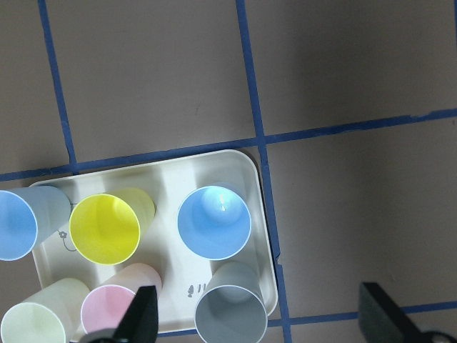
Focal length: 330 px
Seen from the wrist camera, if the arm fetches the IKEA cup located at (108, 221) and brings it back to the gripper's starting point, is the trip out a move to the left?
yes
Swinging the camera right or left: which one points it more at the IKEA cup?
left
